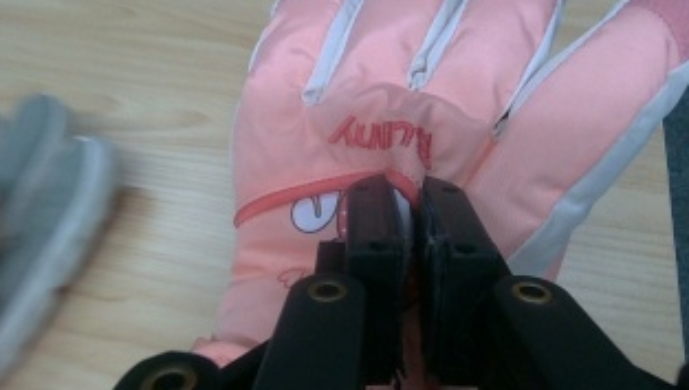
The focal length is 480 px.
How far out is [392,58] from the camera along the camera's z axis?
0.463ft

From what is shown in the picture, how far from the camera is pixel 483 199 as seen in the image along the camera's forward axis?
0.393 feet

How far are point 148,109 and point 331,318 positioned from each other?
0.697 feet

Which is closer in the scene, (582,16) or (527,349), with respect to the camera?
(527,349)

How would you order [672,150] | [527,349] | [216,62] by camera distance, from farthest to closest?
[672,150]
[216,62]
[527,349]

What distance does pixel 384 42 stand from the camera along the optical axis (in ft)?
0.468

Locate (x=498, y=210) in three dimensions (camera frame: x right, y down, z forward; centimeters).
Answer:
(3.8, 0.4, 11.8)

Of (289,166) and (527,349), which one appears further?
(289,166)

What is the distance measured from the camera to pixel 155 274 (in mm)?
205

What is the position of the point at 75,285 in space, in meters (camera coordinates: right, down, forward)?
(-0.114, 0.038, 0.203)

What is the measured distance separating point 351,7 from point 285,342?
12.5 cm

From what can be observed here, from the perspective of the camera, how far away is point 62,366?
188 mm

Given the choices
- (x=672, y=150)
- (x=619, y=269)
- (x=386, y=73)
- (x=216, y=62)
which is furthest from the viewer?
(x=672, y=150)

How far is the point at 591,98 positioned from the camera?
11.5cm

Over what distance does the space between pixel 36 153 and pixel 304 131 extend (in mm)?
132

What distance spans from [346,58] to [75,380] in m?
0.160

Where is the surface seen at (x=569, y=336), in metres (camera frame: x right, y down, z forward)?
(0.030, 0.019, 0.063)

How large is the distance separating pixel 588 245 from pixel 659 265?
0.030 m

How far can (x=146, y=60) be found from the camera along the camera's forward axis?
10.22 inches

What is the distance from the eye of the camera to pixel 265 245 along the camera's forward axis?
0.130m

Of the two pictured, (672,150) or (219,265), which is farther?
(672,150)

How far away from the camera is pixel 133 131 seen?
0.783 ft

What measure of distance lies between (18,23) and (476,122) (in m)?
0.278
